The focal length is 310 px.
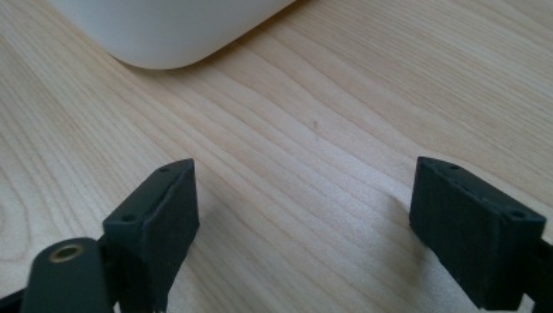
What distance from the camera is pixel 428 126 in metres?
0.13

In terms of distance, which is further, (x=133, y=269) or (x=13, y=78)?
(x=13, y=78)

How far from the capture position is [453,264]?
7.5cm

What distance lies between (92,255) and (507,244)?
0.08 meters

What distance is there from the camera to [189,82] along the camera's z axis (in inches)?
5.74

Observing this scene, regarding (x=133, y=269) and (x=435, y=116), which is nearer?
(x=133, y=269)

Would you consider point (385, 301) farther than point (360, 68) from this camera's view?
No

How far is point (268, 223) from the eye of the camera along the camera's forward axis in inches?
4.44

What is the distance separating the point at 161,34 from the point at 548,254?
139 mm

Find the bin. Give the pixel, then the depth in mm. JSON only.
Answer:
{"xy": [169, 21], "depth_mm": 122}

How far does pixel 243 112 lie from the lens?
137mm

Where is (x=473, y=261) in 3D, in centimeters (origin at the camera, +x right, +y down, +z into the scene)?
(4.4, 2.4, 6.8)

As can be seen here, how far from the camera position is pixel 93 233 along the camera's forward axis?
11.1 cm

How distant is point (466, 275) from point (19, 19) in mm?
235

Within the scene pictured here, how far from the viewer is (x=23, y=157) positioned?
126mm

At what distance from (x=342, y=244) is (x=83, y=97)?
131 mm

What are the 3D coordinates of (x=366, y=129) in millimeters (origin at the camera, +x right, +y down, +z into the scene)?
(39, -12, 133)

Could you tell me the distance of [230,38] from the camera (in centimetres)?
14.5
